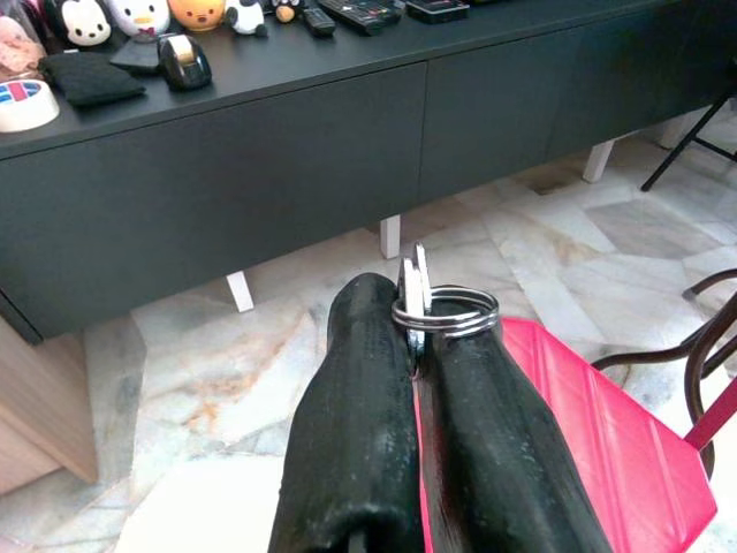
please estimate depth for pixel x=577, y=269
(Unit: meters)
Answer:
1.203 m
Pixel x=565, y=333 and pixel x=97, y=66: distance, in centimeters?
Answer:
102.0 cm
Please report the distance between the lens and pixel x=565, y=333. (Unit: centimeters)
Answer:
105.4 cm
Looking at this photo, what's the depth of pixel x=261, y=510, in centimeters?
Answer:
80.6 cm
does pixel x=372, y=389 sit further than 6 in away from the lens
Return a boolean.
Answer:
false
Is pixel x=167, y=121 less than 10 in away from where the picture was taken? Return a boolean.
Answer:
false
